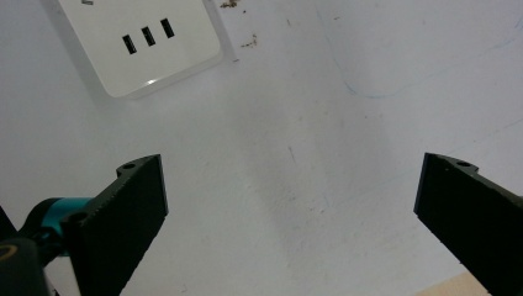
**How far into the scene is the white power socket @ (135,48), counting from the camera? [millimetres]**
Approximately 180 millimetres

